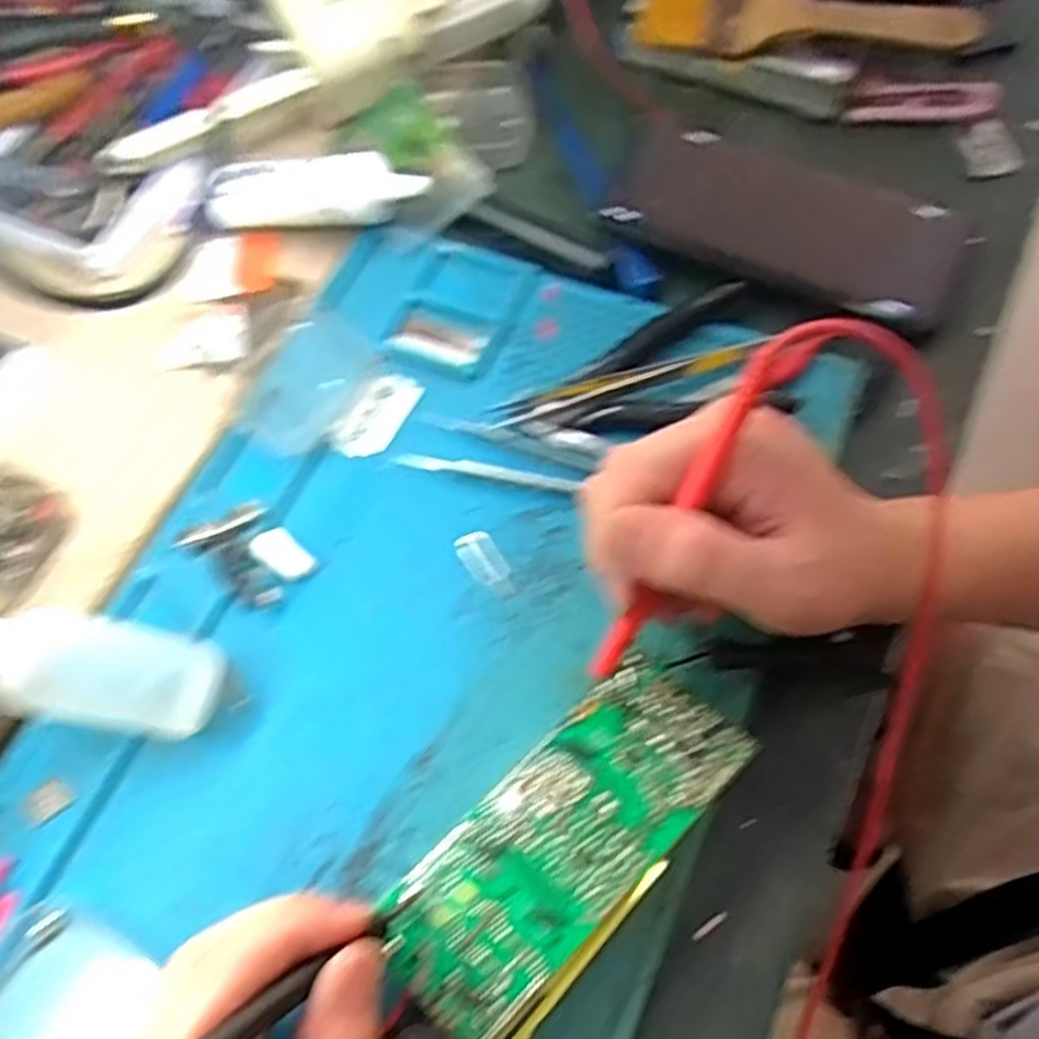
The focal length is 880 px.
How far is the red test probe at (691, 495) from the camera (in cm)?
27.0
